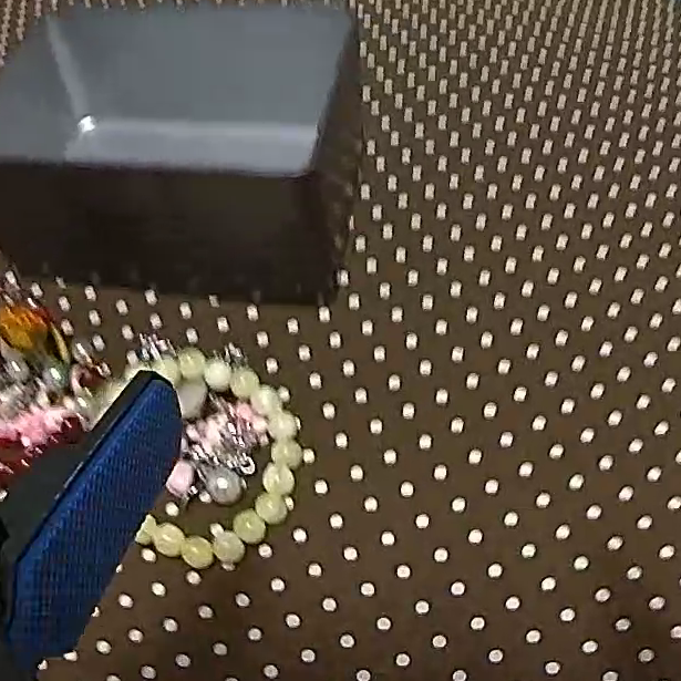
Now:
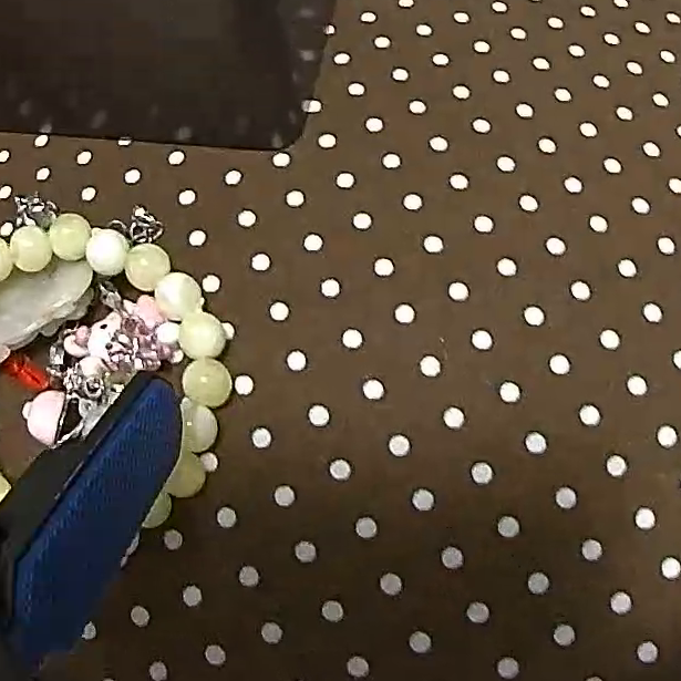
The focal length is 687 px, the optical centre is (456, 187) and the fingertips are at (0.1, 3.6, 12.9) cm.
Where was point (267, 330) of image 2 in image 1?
[322, 421]
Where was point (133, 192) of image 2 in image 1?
[224, 333]
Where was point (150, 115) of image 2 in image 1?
[234, 282]
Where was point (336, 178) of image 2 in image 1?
[361, 326]
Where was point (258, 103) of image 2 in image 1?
[310, 277]
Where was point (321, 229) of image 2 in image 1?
[353, 359]
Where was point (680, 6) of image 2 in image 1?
[621, 179]
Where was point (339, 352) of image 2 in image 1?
[368, 435]
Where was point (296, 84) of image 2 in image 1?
[334, 264]
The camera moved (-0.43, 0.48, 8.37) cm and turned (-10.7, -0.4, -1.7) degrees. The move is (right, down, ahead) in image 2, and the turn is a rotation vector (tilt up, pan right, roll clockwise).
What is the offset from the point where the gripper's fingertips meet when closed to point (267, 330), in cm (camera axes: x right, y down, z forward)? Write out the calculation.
Same point in image 1: (322, 421)
Lens distortion: large, but it mostly cancels out here
Corrected for the turn = (322, 421) rotated by (10.7, 0.4, 1.7) degrees = (328, 281)
Parallax in x = 328 − 267 = 61 px
Pixels from centre = 328 − 456 = -128 px
Depth = (focal length × move right − pixels from centre × move ahead) / parallax = (687 × (-0.43) − (-128) × 8.37) / 61 = (-295.41 − (-1071.36)) / 61 = 775.95 / 61 = 12.7 cm
Right of the camera ≈ -3.7 cm
Down from the camera ≈ 2.8 cm
Offset = (right, down, depth) − fingertips = (-3.7, 2.8, 12.7) − (0.1, 3.6, 12.9) = (-3.8, -0.8, -0.2) cm
Between the fingers? maybe
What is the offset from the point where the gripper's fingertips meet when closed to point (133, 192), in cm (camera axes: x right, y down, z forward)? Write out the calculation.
Same point in image 1: (224, 333)
Lens distortion: large, but it mostly cancels out here
Corrected for the turn = (224, 333) rotated by (10.7, 0.4, 1.7) degrees = (232, 196)
Parallax in x = 232 − 133 = 99 px
Pixels from centre = 232 − 456 = -224 px
Depth = (focal length × move right − pixels from centre × move ahead) / parallax = (687 × (-0.43) − (-224) × 8.37) / 99 = (-295.41 − (-1874.88)) / 99 = 1579.47 / 99 = 16.0 cm
Right of the camera ≈ -8.2 cm
Down from the camera ≈ 0.1 cm
Offset = (right, down, depth) − fingertips = (-8.2, 0.1, 16.0) − (0.1, 3.6, 12.9) = (-8.3, -3.5, 3.1) cm
Between the fingers? no
